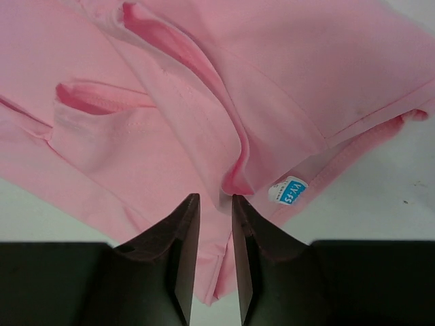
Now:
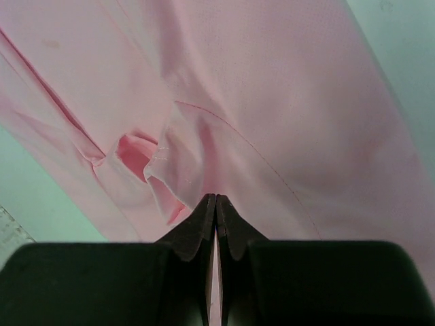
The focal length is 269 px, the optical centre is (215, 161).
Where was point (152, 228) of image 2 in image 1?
[130, 184]
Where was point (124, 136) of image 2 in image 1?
[60, 84]
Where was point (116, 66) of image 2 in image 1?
[27, 19]
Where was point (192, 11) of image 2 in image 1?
out of view
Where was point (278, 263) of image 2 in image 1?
on the gripper
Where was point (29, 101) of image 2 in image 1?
out of view
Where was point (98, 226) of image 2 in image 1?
[82, 217]
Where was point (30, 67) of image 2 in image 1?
out of view
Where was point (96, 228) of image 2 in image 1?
[81, 221]
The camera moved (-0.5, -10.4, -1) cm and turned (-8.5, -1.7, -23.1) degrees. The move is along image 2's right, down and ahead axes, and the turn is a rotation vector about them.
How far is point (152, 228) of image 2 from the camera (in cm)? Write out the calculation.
Same point in image 1: (130, 184)
Lens distortion: small
Corrected for the turn = (130, 184) rotated by (8.5, 1.7, 23.1) degrees = (144, 111)
Parallax in y = 111 - 228 = -117 px
Pixels from centre = 111 - 161 = -50 px
Depth = (focal length * move down - pixels from centre * move ahead) / parallax = (269 * (-10.4) - (-50) * (-1)) / (-117) = (-2797.6 - 50) / (-117) = -2847.6 / (-117) = 24.3 cm
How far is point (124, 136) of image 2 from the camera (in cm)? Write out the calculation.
Same point in image 1: (60, 84)
Lens distortion: small
Corrected for the turn = (60, 84) rotated by (8.5, 1.7, 23.1) degrees = (112, -17)
Parallax in y = -17 - 136 = -153 px
Pixels from centre = -17 - 161 = -178 px
Depth = (focal length * move down - pixels from centre * move ahead) / parallax = (269 * (-10.4) - (-178) * (-1)) / (-153) = (-2797.6 - 178) / (-153) = -2975.6 / (-153) = 19.4 cm
